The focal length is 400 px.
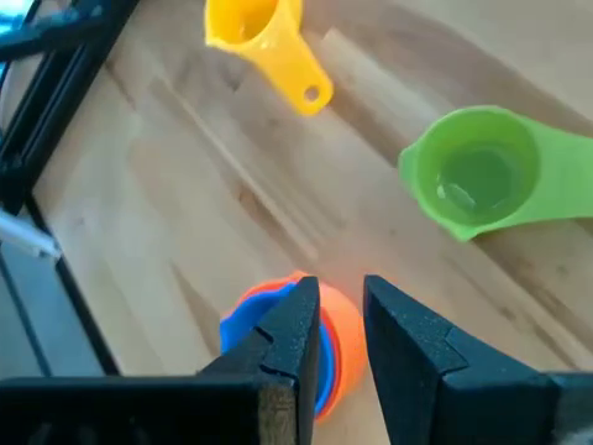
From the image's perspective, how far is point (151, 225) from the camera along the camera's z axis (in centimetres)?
38.4

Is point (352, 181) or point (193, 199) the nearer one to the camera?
point (352, 181)

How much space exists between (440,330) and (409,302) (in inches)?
0.56

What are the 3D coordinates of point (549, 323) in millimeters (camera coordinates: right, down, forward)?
(138, 55, 213)

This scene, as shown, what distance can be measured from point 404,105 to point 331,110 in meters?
0.05

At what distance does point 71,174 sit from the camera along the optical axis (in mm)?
461

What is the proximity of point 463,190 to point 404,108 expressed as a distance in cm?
6.9

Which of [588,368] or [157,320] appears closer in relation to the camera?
[588,368]

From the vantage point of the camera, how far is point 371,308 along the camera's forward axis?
9.4cm

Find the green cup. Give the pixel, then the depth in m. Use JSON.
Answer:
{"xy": [475, 167], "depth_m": 0.233}

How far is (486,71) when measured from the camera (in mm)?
239

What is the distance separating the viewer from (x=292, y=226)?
0.993ft

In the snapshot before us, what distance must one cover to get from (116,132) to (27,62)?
216 mm

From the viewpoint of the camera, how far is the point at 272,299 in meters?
0.24

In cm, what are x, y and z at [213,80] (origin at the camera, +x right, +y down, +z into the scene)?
(-7.4, -12.5, 35.7)

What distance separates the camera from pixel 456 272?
24.0 centimetres

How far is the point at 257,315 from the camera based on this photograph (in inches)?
9.69

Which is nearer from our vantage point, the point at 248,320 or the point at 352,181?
the point at 248,320
